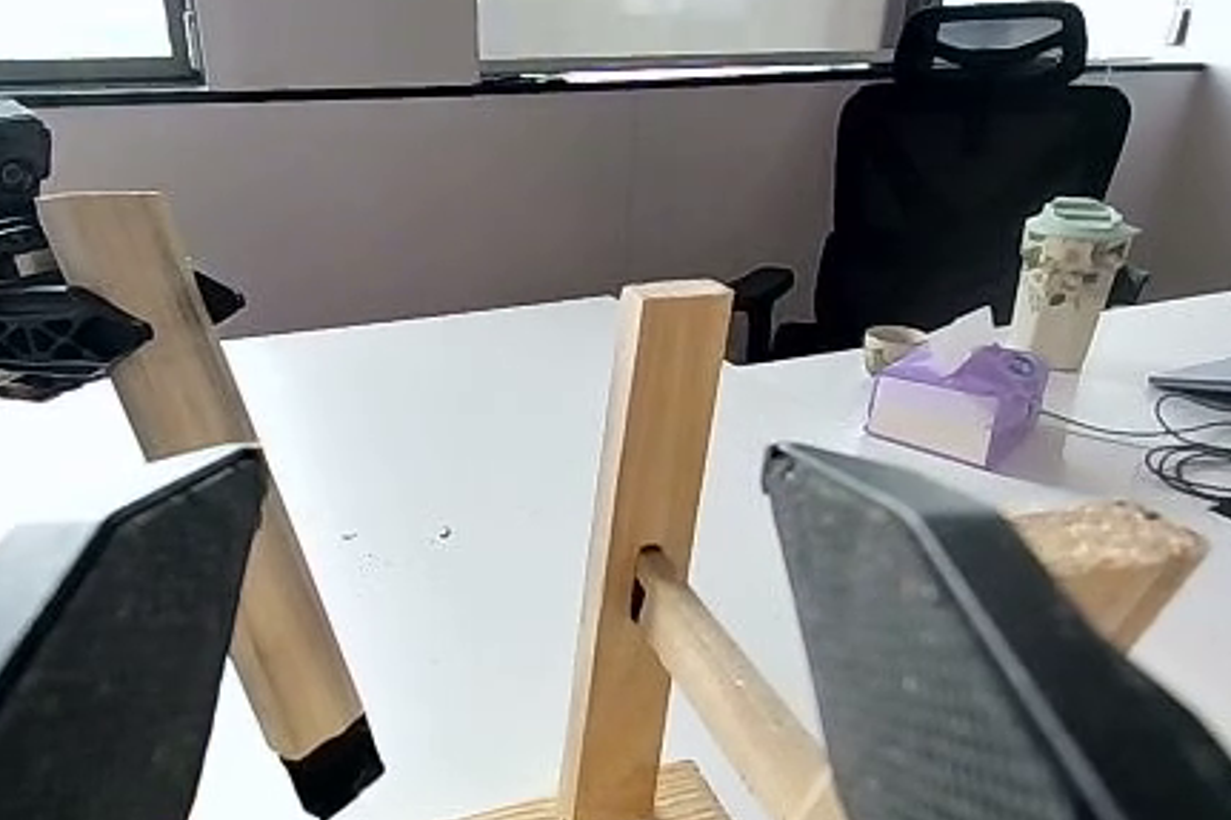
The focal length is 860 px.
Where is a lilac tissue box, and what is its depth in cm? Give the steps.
Pixel: (966, 412)
Endpoints: (945, 451), (965, 359)
Size in pixels = sqrt((965 - 945)**2 + (451 - 359)**2) = 94 px
True size ~ 7.4 cm
Distance = focal length * true size / size in pixels = 860 * 7.4 / 94 = 67.7 cm
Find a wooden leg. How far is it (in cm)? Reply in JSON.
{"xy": [672, 324], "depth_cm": 27.0}
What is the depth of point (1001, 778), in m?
0.06
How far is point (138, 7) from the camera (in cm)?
137.5
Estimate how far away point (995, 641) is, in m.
0.06
